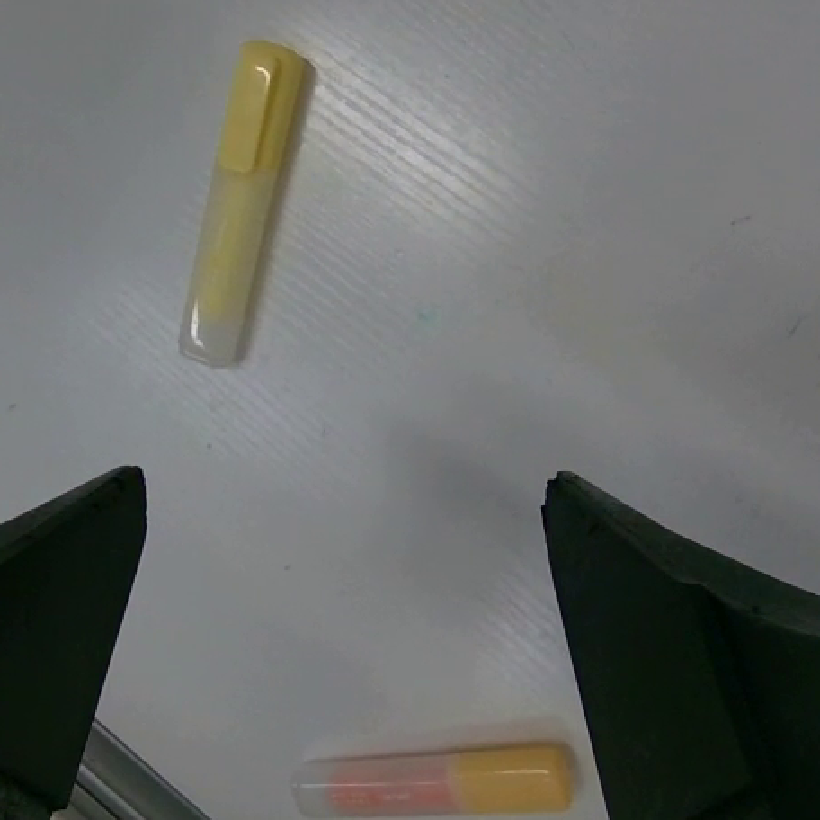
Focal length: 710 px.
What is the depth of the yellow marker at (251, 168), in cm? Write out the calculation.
Real size: about 11.7 cm
Edges: (208, 363), (279, 45)
Size in pixels = sqrt((279 - 208)^2 + (363 - 45)^2) = 326 px
Depth = focal length * real size / size in pixels = 710 * 11.7 / 326 = 25.5 cm
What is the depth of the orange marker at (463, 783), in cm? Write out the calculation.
Real size: about 11.9 cm
Edges: (296, 798), (575, 774)
Size in pixels = sqrt((575 - 296)^2 + (798 - 774)^2) = 280 px
Depth = focal length * real size / size in pixels = 710 * 11.9 / 280 = 30.2 cm
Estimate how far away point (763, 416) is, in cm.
23.2
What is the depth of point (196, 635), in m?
0.314
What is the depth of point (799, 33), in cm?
20.9
